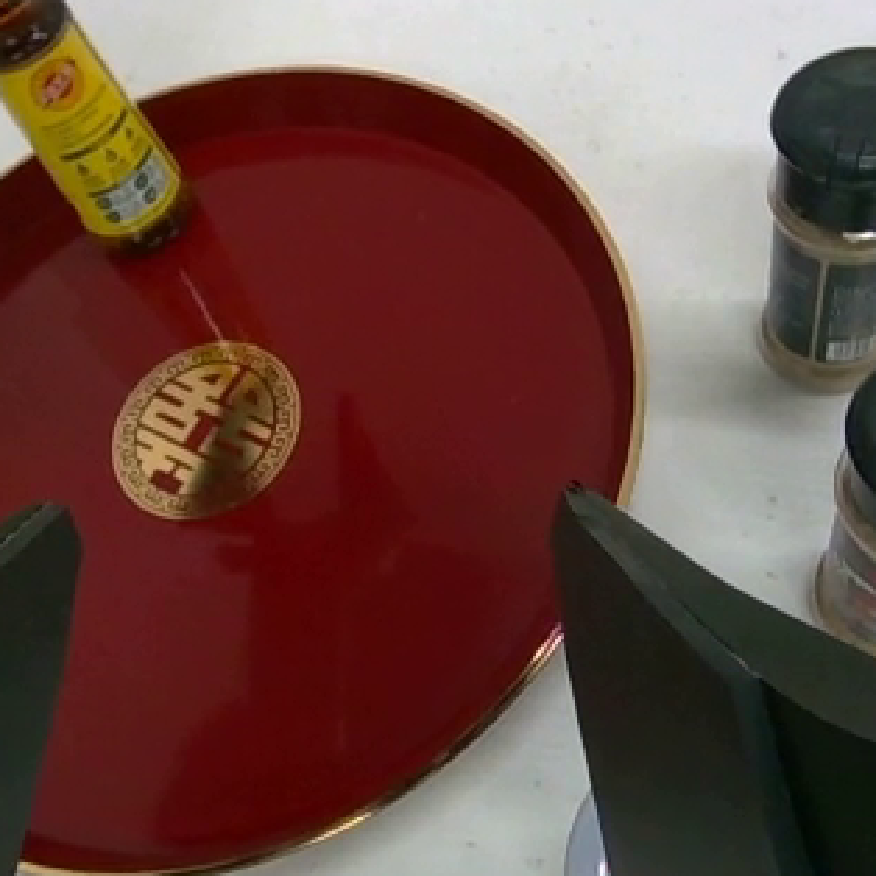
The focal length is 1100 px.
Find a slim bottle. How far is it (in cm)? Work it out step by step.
Pixel: (104, 154)
Endpoints: (4, 101), (87, 44)
Size in the image = sqrt((87 - 4)**2 + (101 - 44)**2) = 101 px
Physical size ~ 3.4 cm
Depth = focal length * physical size / size in the image = 1100 * 3.4 / 101 = 37.0 cm
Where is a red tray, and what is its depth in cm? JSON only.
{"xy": [308, 419], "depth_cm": 37.5}
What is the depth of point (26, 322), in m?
0.43
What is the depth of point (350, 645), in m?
0.33
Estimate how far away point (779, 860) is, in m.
0.07
